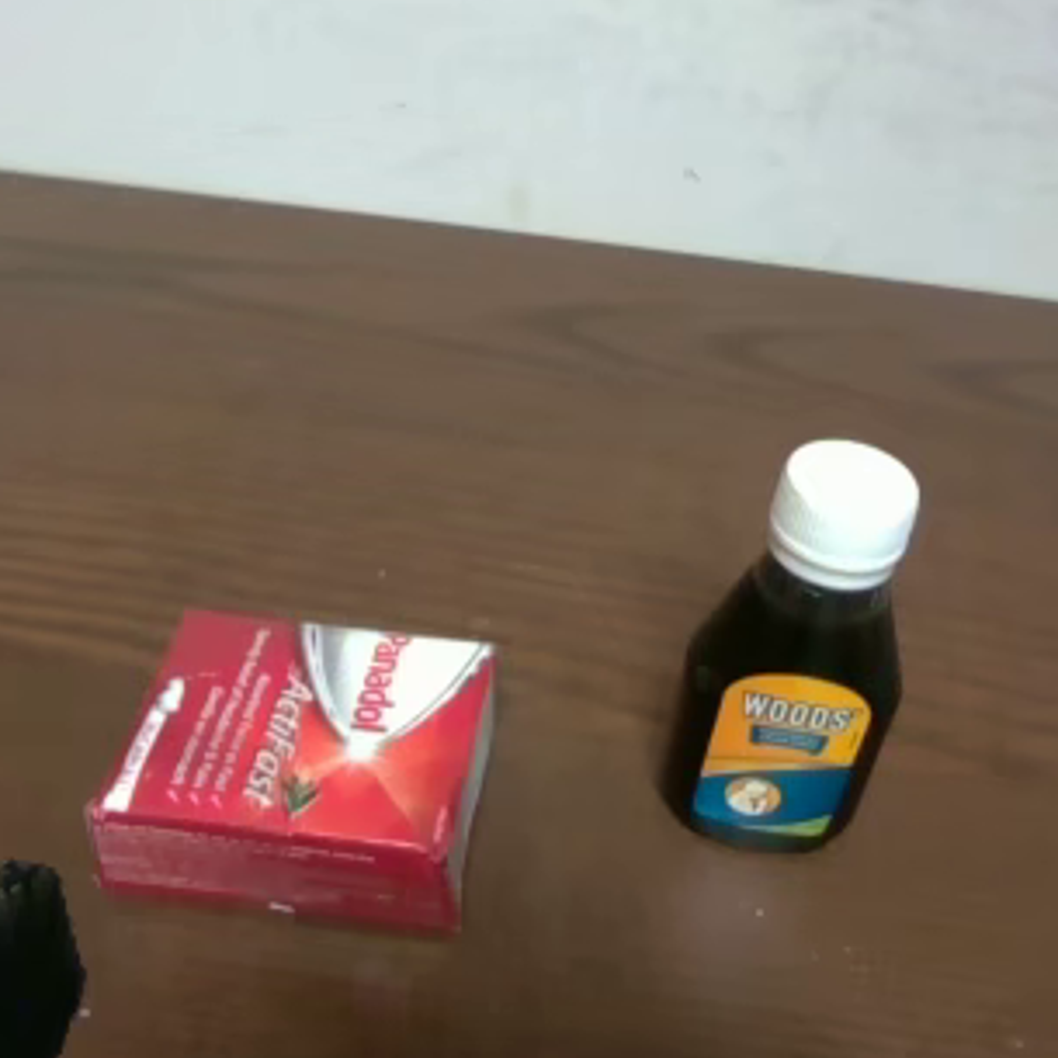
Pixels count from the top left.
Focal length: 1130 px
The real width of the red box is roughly 3 inches.
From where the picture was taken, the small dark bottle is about 10 inches away.
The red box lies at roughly 10 inches from the camera.
